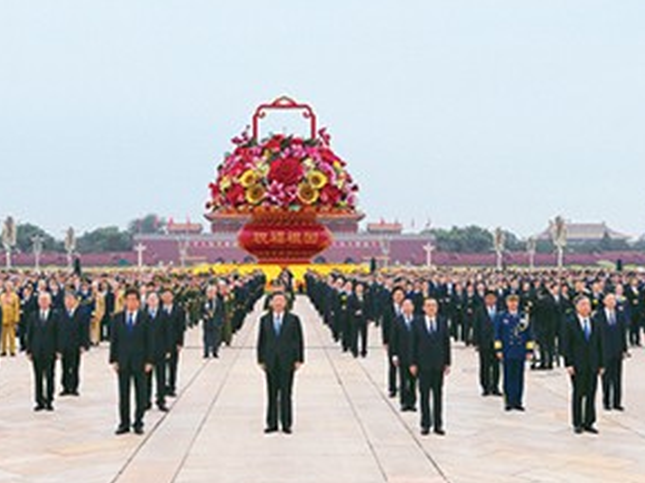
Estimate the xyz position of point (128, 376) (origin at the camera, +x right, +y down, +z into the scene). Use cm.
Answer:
(-255, 178, 1320)

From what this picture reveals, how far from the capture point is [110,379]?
19.7m

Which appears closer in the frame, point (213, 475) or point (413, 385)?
point (213, 475)

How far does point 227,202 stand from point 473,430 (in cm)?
3933

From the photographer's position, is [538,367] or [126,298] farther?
[538,367]

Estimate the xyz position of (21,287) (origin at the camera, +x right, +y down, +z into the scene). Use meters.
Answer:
(-8.53, 1.31, 28.14)

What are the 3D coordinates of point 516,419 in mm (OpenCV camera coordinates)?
(2756, 2532, 14716)

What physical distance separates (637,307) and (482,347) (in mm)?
12402

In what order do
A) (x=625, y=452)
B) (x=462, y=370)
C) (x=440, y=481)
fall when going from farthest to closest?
(x=462, y=370) → (x=625, y=452) → (x=440, y=481)

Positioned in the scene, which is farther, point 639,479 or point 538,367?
point 538,367

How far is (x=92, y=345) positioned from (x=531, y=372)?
1237cm

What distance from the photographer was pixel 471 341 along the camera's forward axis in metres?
27.4

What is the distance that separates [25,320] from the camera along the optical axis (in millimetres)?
23598

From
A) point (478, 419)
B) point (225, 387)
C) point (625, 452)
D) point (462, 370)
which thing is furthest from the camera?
point (462, 370)

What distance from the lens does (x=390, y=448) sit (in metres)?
12.1

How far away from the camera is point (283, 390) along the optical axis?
43.3ft

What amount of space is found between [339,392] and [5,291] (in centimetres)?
1108

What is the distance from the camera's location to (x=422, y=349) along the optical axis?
1330 centimetres

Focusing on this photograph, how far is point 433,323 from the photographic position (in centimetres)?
1327

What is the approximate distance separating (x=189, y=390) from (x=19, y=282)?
14698mm

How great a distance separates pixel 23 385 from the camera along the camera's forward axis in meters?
18.4

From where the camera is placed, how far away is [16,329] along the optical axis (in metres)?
25.2

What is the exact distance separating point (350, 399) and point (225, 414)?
8.91ft
